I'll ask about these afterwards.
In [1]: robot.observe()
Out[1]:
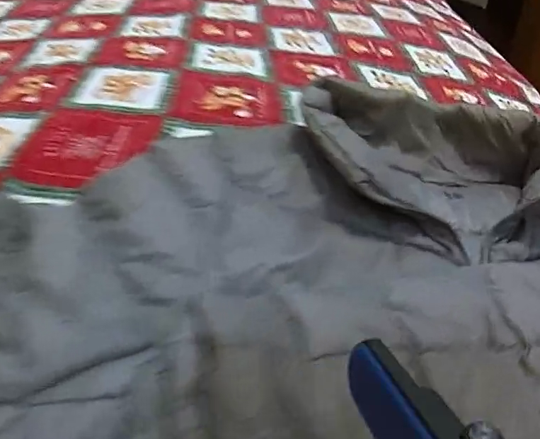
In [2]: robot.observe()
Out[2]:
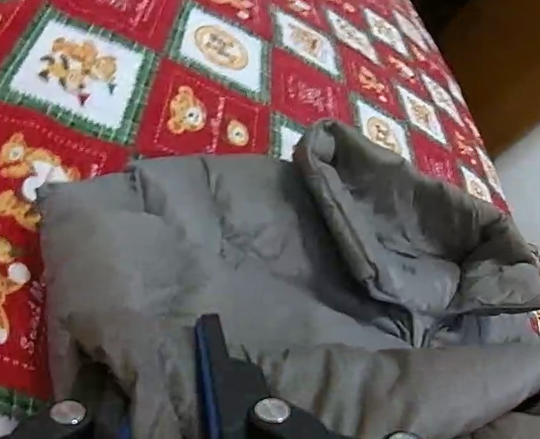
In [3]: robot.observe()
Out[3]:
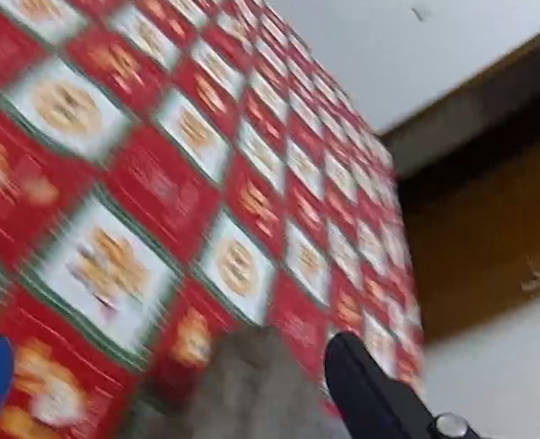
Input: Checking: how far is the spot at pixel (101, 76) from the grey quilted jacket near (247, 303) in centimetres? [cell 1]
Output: 31.4
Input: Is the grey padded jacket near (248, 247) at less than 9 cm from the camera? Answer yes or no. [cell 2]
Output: No
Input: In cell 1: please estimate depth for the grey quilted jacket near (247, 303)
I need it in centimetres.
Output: 23.9
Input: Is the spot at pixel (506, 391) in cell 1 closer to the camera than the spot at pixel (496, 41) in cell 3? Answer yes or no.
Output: Yes
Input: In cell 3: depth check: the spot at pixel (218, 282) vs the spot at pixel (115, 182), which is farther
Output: spot at pixel (218, 282)
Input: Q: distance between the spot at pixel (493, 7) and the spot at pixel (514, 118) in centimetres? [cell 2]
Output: 83.9
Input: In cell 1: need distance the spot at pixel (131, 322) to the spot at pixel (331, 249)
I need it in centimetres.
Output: 13.2
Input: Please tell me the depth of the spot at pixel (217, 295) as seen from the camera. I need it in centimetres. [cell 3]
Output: 35.1
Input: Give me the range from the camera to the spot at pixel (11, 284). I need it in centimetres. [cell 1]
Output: 20.0
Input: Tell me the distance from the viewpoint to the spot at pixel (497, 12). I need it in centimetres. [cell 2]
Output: 236.6
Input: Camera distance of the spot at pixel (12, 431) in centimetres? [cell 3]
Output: 16.6
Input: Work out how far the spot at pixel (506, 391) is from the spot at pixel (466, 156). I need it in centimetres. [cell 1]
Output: 22.5
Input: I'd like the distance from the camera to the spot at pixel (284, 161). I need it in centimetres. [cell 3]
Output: 62.4
